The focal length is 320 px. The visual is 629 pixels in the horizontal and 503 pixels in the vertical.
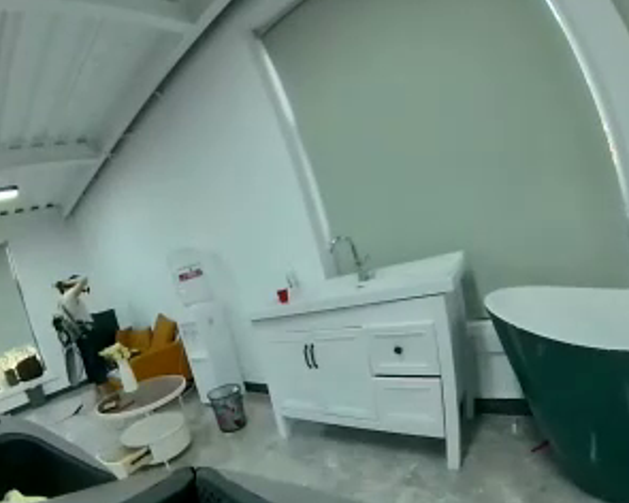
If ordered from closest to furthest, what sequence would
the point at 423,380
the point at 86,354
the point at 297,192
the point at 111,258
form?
the point at 423,380, the point at 297,192, the point at 86,354, the point at 111,258

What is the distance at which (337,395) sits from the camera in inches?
59.52

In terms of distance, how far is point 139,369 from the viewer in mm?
2345

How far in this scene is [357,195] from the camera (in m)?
2.025

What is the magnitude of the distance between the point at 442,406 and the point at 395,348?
307 mm

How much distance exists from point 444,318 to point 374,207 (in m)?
0.896

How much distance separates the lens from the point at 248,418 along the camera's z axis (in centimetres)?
204.7

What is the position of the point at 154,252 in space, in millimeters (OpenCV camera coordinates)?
(-1589, -32, 3007)

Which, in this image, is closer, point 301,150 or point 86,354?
point 301,150

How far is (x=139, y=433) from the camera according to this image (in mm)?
1598

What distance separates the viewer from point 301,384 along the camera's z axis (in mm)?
1615

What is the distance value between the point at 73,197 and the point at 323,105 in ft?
12.092

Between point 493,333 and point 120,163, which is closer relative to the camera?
point 493,333

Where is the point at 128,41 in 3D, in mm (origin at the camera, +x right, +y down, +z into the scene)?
(-1256, -1691, 2054)

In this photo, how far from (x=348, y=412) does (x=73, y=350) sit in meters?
3.014

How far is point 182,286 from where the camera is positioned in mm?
2386

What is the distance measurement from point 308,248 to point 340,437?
1153 mm

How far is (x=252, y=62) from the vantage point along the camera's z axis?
2.105 m

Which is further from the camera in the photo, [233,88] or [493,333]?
[233,88]

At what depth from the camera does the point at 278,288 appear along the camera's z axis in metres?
2.269

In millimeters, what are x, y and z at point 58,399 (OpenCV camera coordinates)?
(-3350, 1950, 3084)

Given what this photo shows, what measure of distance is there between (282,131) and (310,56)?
50.9cm

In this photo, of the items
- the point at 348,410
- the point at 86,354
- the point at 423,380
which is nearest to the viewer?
the point at 423,380
